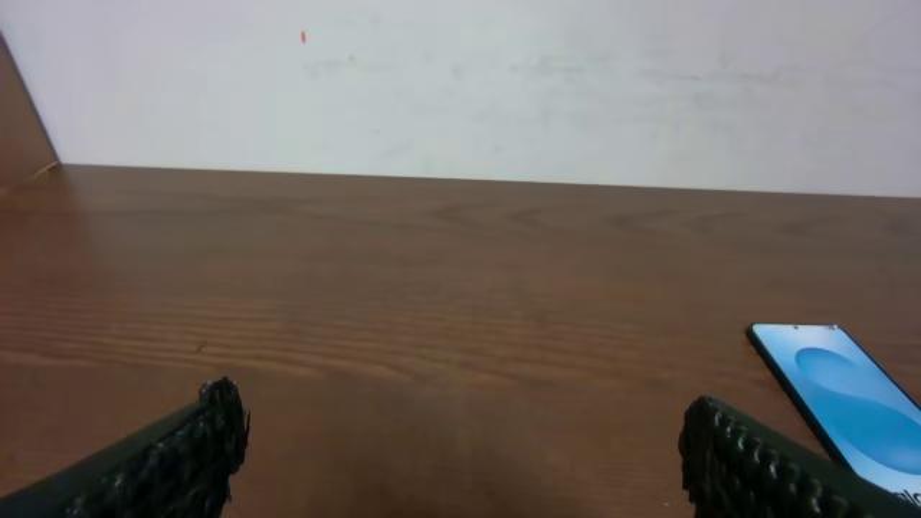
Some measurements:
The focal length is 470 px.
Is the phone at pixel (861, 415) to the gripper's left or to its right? Right.
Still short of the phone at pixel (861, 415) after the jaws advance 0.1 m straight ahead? Yes.
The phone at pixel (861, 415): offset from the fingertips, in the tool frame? Right: 0.254 m / down: 0.147 m / forward: 0.151 m.
